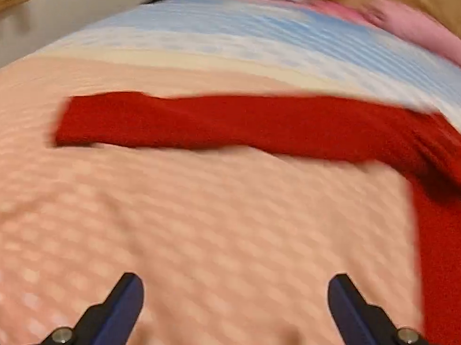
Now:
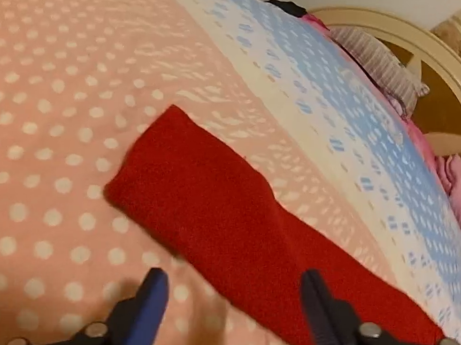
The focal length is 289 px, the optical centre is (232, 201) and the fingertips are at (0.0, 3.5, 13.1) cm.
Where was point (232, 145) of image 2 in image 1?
[113, 90]
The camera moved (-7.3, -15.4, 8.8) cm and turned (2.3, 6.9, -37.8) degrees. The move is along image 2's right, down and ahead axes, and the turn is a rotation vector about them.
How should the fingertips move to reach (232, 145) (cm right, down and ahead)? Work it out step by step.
In image 1: (113, 90)
Lens distortion: too large to triangulate
Estimated depth ≈ 23.2 cm
Right of the camera = (x − centre x) × depth ÷ focal length = (232 − 232) × 23.2 ÷ 289 = 0.0 cm
Down from the camera = (y − centre y) × depth ÷ focal length = (145 − 201) × 23.2 ÷ 289 = -4.5 cm
Offset = (right, down, depth) − fingertips = (0.0, -4.5, 23.2) − (0.0, 3.5, 13.1) = (0.0, -8.0, 10.1) cm
Would closing now pinch that exact spot? no
